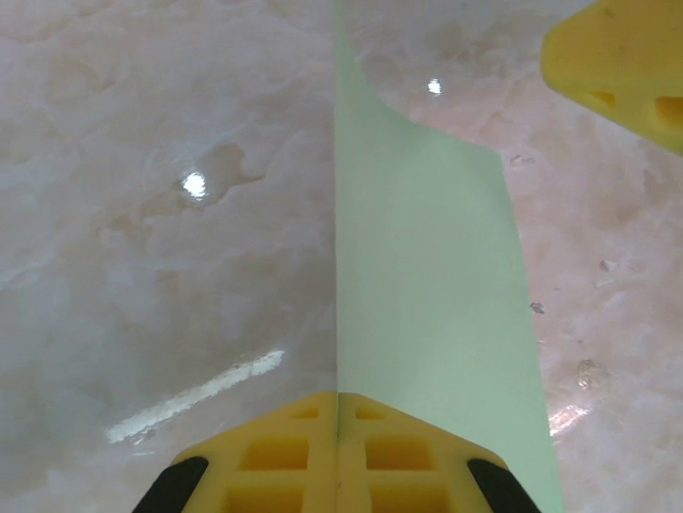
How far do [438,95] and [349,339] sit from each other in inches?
5.54

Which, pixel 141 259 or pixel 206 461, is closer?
pixel 206 461

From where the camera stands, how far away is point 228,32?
228mm

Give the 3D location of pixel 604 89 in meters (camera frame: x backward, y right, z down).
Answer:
(-0.074, 0.048, -0.031)

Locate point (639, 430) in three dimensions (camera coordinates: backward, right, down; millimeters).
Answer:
(-207, 152, 85)

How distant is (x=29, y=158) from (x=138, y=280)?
0.085 metres

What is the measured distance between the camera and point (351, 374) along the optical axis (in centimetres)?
19.8

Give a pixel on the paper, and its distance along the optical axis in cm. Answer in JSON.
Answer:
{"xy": [427, 289], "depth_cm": 20.8}

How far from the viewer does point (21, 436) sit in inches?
7.42

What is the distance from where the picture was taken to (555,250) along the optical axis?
22.0cm

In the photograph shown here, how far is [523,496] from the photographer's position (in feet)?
0.179

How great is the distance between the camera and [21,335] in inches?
7.69

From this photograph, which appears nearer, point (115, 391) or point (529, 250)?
point (115, 391)

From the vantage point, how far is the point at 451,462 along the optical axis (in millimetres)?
63

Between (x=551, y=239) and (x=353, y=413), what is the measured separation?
18.4 cm

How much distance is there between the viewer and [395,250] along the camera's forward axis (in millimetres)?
209

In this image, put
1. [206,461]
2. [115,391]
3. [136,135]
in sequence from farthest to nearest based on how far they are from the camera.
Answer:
[136,135] > [115,391] > [206,461]

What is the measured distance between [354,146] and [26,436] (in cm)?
20.7
